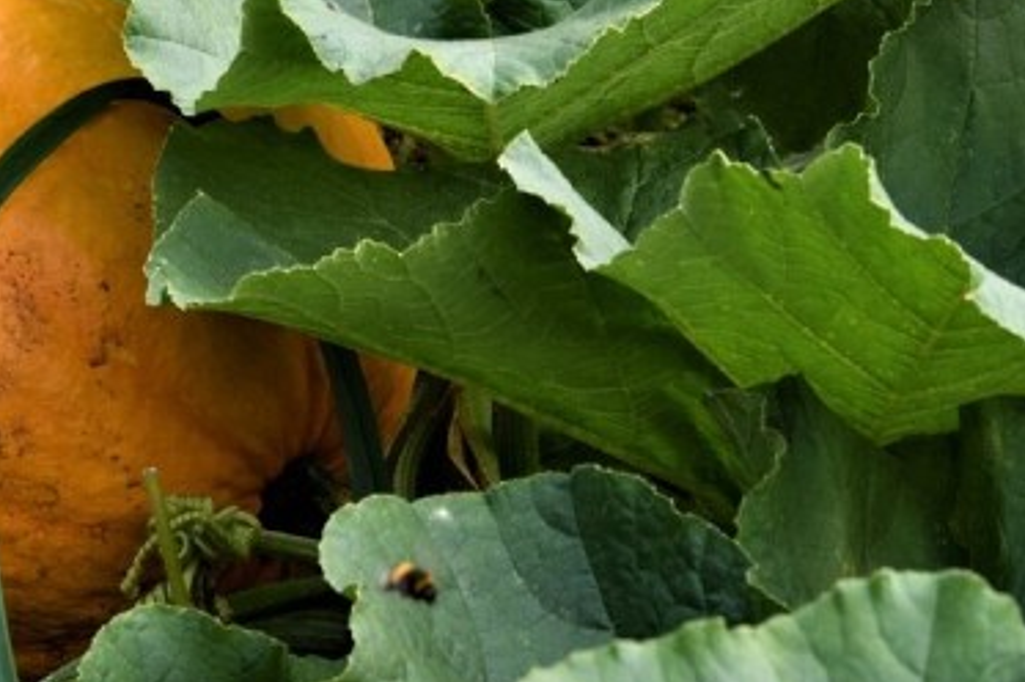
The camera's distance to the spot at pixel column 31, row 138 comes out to 4.4 feet.
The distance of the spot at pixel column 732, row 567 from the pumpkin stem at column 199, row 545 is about 0.7 feet.
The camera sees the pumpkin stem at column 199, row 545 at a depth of 4.4 feet.
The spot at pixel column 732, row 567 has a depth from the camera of 3.9 feet.
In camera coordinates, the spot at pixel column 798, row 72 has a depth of 4.7 feet.
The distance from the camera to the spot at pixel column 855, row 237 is 3.8 feet.
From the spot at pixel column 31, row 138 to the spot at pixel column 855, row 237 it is 1.0 feet.
